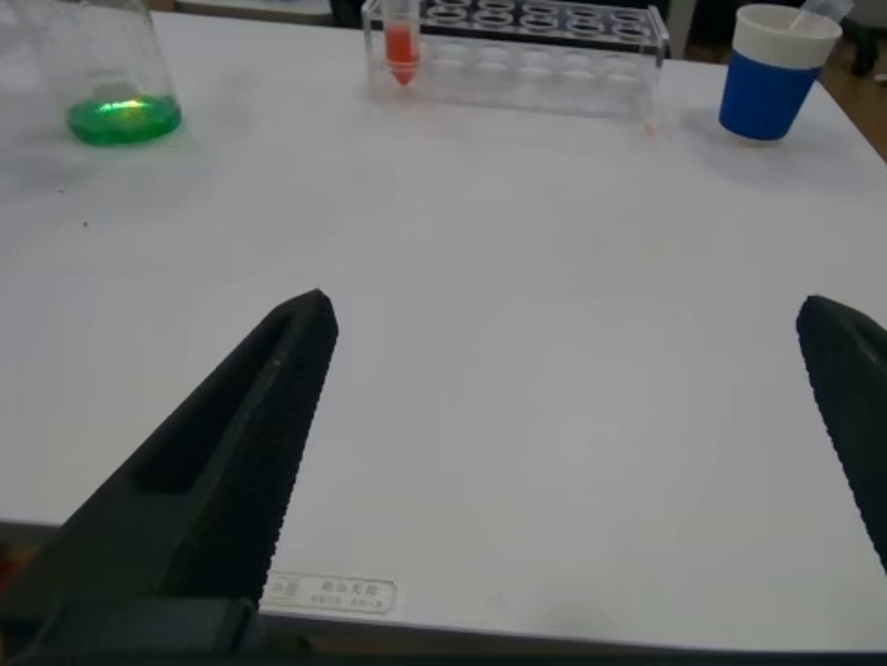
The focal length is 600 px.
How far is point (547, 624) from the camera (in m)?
0.214
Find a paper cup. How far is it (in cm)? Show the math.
Position in the image: (778, 56)
Edge pixels: (730, 65), (813, 81)
Span in pixels = sqrt((813 - 730)**2 + (81 - 65)**2) = 85 px
Actual span ~ 6.4 cm
Distance = focal length * actual span / span in pixels = 600 * 6.4 / 85 = 45.2 cm
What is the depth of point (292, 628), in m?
0.214
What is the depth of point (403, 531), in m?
0.235
